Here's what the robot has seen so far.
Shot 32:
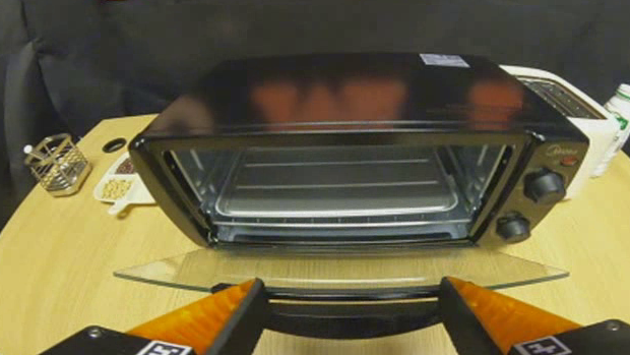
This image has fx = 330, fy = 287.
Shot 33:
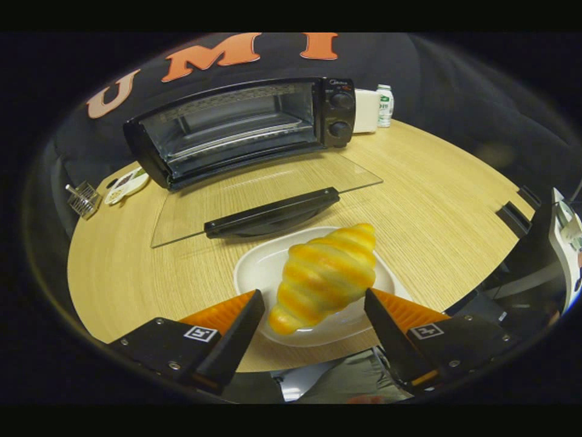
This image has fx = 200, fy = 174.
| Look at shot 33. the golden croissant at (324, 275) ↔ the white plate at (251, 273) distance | 95 mm. |
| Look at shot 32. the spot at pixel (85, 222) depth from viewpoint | 417 mm. |
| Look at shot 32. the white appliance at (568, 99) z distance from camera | 361 mm. |
